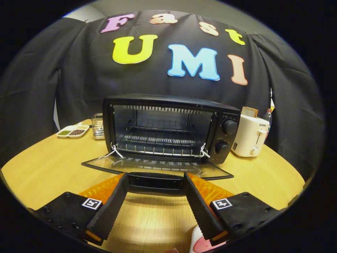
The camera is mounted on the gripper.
What is the depth value of the white toaster at pixel (250, 135)?
Depth: 314 mm.

Which lies at a shorter distance from the camera: the small divided dish at pixel (72, 131) or the spot at pixel (235, 92)?
The nearer one is the small divided dish at pixel (72, 131).

the depth at the spot at pixel (156, 65)?
Around 633 mm.

What's the camera depth reading for the spot at pixel (178, 150)?
About 314 mm.

How far is the spot at pixel (153, 56) from where the picture was taken?
Depth: 614 mm.

Camera distance of the spot at pixel (201, 131)?
Estimated at 316 mm.

Estimate the distance between the camera and the spot at pixel (86, 193).
Around 68 mm.

What is the depth value of the spot at pixel (245, 170)?
The depth is 265 mm.

